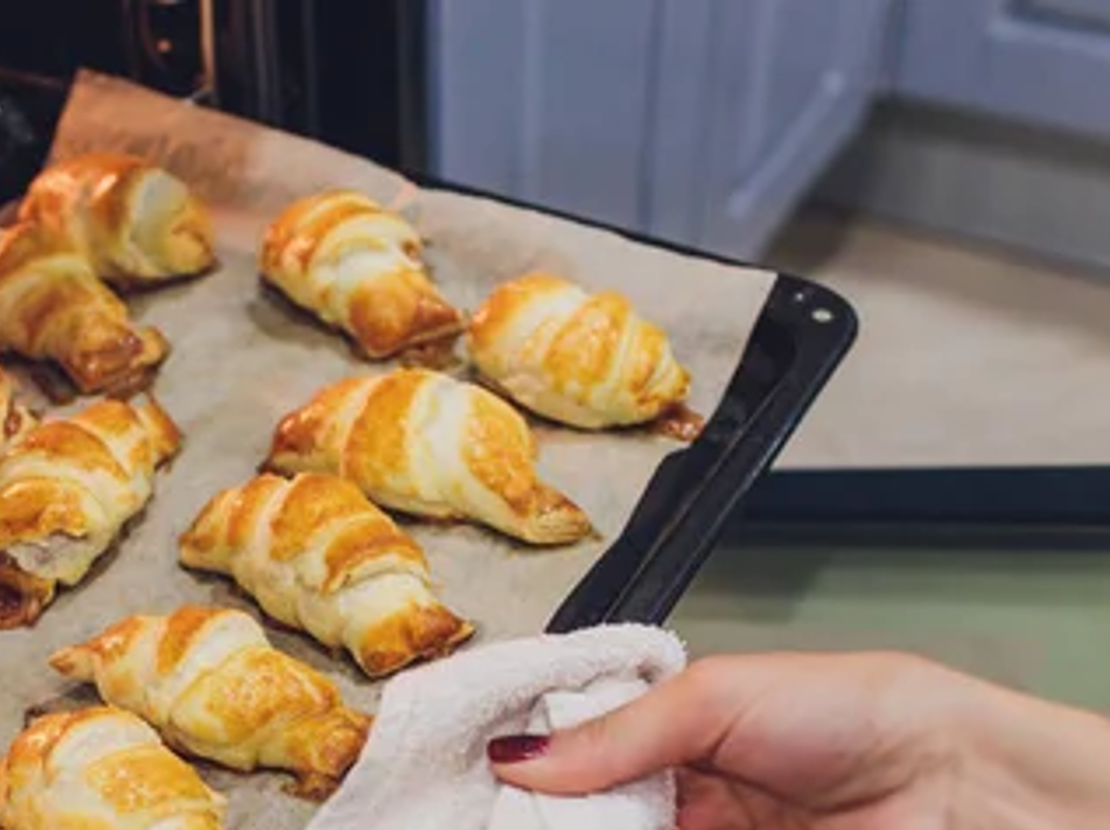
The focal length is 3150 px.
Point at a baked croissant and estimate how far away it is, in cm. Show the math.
Position in the image: (428, 453)
Endpoints: (288, 415), (586, 516)
Apparent size = sqrt((586 - 288)**2 + (516 - 415)**2) = 315 px
Physical size ~ 10.1 cm
Distance = focal length * physical size / apparent size = 3150 * 10.1 / 315 = 101.0 cm
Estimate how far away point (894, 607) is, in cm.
114.7
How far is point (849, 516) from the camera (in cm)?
115.8
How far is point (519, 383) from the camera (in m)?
1.05
